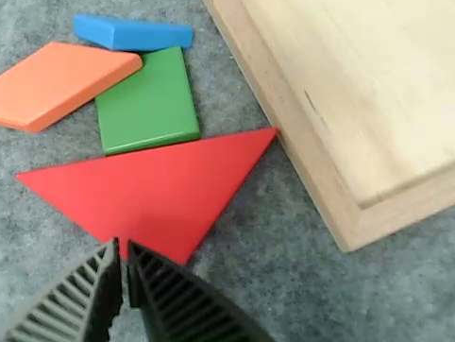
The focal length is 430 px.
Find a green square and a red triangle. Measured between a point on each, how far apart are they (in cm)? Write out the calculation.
Green square: pixel (144, 112), depth ≈ 16.0 cm
Red triangle: pixel (157, 197), depth ≈ 14.9 cm
Gap across the image ≈ 3.2 cm
Depth gap = 16.0 - 14.9 = 1.1 cm
Straight-line distance = √(gap across the image² + depth gap²) = √(3.2² + 1.1²) = 3.4 cm
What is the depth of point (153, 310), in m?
0.098
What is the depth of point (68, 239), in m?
0.159
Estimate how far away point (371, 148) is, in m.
0.154
